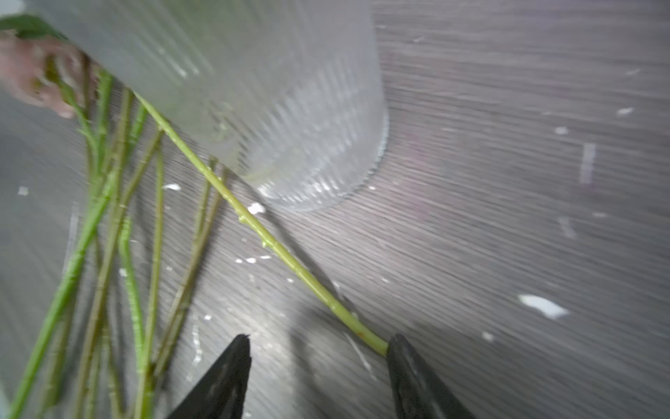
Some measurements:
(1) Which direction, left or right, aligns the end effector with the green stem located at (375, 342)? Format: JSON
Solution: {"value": "right"}
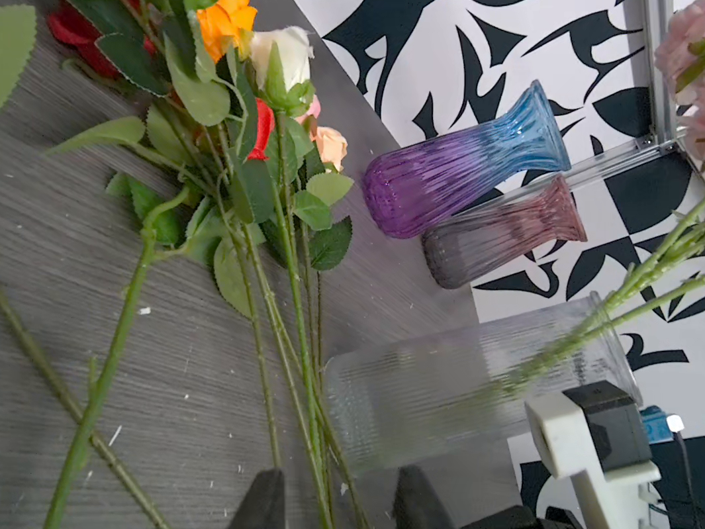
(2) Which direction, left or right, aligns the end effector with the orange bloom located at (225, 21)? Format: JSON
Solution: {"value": "left"}
